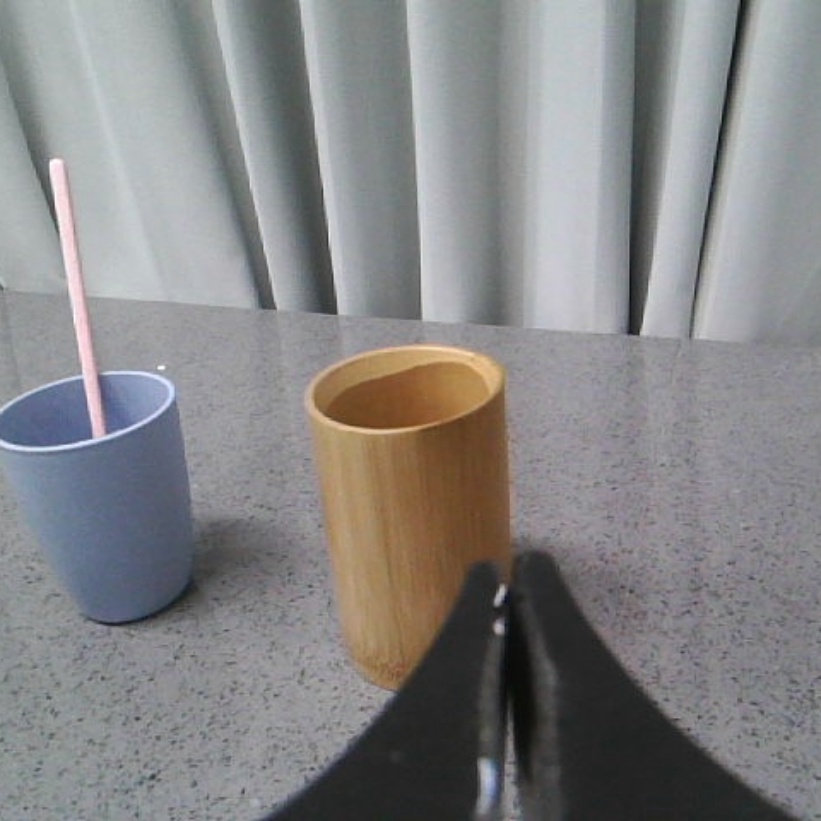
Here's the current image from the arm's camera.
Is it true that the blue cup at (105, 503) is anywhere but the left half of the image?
No.

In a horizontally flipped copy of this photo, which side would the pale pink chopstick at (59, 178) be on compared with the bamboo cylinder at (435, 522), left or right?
Right.

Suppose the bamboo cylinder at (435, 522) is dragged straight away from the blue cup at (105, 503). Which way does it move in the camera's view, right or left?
Right.

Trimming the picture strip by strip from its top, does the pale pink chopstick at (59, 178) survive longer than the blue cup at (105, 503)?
No.

